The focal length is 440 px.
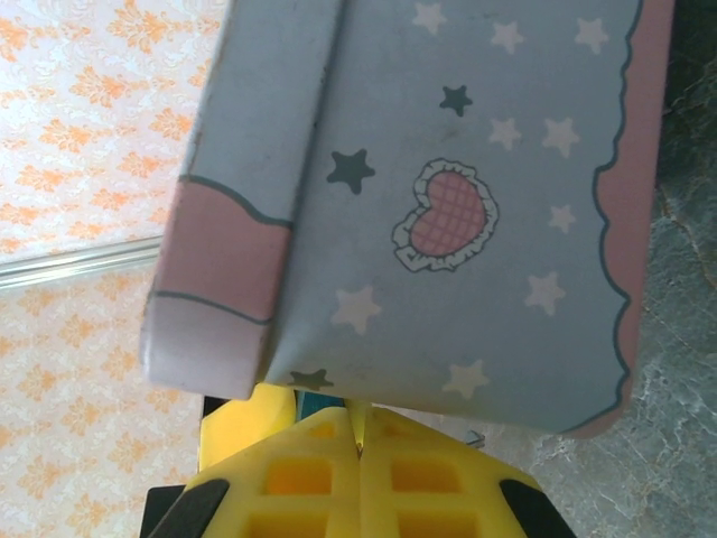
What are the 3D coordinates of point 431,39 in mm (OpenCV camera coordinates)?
(11, -36, 69)

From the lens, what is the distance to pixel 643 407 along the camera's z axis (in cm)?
13.0

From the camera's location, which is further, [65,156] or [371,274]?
[65,156]

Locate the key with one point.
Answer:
(357, 414)

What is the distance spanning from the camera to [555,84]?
7.1cm

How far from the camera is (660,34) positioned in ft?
0.242

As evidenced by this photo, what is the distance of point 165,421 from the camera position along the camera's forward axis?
696 mm

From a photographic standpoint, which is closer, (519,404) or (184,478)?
(519,404)

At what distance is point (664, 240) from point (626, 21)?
62 mm

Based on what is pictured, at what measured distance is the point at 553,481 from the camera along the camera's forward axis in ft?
0.602

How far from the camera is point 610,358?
0.069 metres

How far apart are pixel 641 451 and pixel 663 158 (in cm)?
8.9

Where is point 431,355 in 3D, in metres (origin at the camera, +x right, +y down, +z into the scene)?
(0.010, 0.014, 0.066)

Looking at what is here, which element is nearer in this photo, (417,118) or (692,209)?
(417,118)

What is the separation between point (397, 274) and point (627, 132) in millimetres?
45

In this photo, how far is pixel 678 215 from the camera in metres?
0.108

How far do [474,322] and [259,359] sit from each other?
33 millimetres

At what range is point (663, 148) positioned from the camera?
0.108 metres

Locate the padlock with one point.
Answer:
[315, 399]
